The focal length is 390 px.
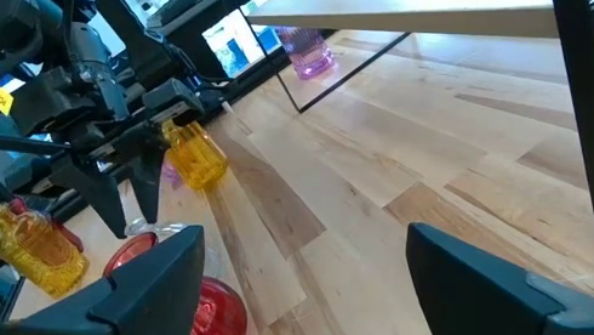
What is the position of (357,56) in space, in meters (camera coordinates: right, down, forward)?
(0.090, -0.169, 0.607)

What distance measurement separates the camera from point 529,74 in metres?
0.366

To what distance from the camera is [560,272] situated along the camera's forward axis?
0.719ft

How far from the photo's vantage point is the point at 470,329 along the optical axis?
0.079 m

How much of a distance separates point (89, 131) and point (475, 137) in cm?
32.5

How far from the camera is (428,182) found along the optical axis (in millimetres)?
321

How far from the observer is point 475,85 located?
394 mm

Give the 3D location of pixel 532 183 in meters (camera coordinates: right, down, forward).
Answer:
(0.157, 0.011, 0.272)

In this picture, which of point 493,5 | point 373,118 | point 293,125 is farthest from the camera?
point 293,125

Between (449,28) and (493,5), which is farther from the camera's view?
(449,28)

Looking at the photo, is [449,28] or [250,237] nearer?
[449,28]

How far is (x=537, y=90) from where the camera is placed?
1.129 ft

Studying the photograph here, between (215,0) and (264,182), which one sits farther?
(215,0)

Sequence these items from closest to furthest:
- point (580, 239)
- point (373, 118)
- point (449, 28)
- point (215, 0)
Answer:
1. point (449, 28)
2. point (580, 239)
3. point (373, 118)
4. point (215, 0)

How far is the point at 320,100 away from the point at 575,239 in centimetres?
36.9

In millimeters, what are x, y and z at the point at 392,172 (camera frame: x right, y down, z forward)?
(83, 5, 353)

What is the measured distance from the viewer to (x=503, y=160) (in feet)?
0.987

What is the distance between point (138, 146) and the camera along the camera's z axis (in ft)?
1.067

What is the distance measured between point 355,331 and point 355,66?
16.48 inches

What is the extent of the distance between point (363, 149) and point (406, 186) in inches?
3.28

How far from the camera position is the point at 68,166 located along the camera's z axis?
0.320 m

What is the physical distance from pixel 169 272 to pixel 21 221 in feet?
1.631

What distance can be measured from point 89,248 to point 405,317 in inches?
19.05
